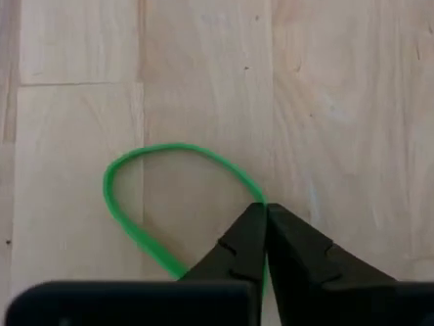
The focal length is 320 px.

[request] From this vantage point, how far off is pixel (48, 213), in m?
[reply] 0.089
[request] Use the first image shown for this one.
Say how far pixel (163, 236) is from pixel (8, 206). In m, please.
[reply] 0.044
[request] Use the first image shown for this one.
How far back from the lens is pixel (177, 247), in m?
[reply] 0.086
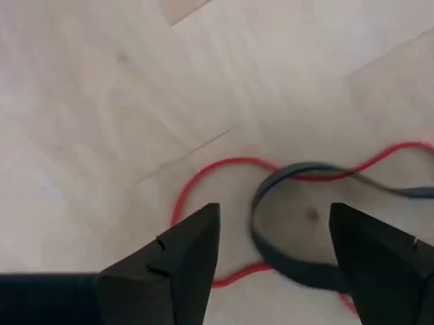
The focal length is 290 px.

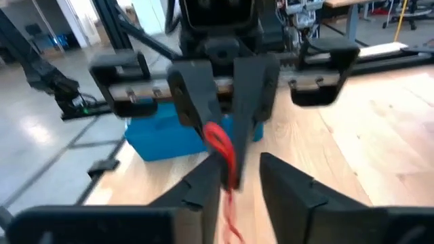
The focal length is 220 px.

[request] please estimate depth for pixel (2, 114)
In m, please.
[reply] 3.313
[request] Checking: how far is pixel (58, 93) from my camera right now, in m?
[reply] 0.594
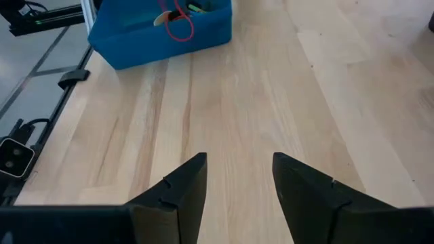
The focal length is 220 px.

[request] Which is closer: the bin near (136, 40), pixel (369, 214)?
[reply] pixel (369, 214)
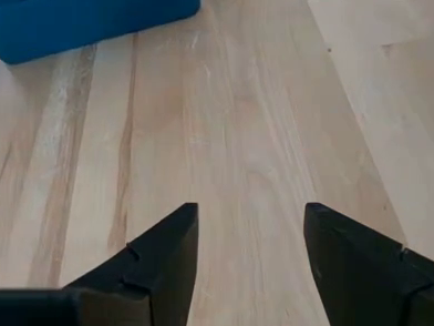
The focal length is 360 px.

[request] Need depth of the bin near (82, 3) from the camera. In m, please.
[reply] 0.350
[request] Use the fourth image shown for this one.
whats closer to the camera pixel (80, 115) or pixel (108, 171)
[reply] pixel (108, 171)
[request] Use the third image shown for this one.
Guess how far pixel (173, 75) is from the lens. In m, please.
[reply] 0.143
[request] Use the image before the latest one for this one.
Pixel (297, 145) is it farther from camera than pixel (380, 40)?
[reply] No
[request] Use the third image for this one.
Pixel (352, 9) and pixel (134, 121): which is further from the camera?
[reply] pixel (352, 9)
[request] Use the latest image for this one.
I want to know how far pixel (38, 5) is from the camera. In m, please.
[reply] 0.342
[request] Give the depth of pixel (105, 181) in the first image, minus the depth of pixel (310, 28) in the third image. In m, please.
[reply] -1.800
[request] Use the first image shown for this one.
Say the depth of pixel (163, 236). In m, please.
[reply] 0.087
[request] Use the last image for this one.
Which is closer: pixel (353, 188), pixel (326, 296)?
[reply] pixel (326, 296)
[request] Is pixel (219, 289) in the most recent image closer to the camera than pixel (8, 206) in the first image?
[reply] No
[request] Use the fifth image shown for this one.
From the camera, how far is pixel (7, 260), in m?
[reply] 0.262
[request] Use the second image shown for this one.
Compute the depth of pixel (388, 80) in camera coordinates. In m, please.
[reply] 0.102
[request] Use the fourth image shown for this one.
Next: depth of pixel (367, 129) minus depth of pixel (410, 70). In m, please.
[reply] -0.039
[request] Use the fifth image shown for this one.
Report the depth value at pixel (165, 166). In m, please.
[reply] 0.286
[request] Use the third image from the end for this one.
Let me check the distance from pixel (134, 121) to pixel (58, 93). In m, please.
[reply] 0.337
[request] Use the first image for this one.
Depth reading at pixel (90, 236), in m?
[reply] 0.088
